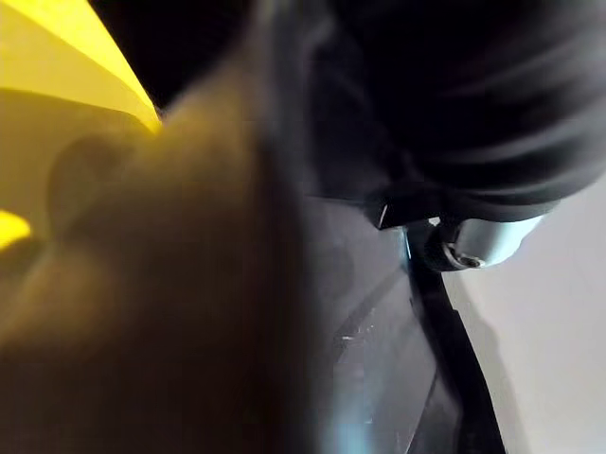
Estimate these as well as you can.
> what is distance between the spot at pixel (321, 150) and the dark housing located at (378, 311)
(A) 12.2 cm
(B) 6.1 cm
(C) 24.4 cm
(B)
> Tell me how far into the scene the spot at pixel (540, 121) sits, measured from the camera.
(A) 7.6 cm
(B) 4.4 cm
(A)
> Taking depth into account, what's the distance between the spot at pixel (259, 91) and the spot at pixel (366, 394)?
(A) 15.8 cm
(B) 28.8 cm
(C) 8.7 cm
(C)
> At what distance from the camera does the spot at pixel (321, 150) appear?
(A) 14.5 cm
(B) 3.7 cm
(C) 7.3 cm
(C)
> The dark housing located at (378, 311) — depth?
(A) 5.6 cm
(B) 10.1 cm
(B)
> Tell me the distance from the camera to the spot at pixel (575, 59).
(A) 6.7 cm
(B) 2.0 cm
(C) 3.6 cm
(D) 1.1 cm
(A)
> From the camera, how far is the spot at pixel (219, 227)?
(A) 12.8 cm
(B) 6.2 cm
(B)
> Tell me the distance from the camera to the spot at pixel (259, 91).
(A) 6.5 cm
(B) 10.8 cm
(A)
